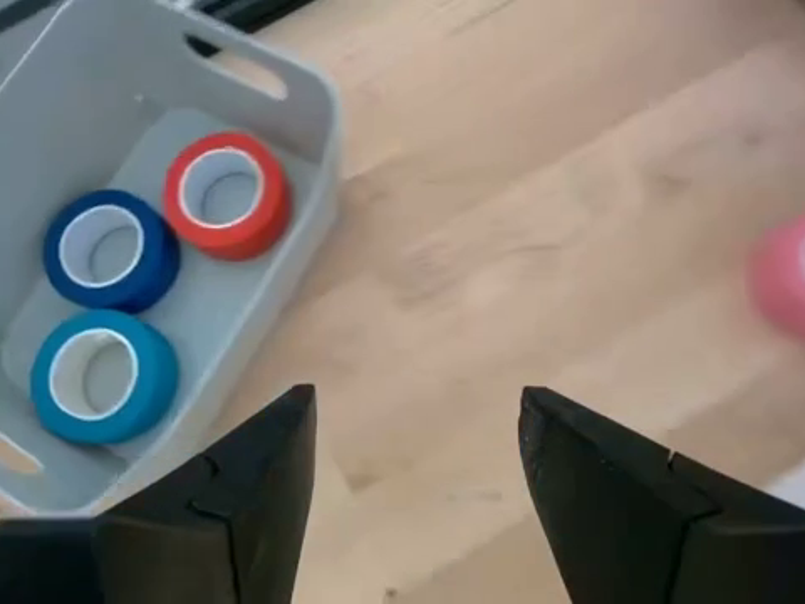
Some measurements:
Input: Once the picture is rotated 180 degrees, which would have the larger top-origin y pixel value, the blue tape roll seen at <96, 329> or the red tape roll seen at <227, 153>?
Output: The red tape roll.
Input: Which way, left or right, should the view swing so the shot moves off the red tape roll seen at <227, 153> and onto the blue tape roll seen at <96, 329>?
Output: Left.
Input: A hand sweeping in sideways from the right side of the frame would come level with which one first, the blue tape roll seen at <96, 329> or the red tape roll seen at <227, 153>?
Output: The red tape roll.
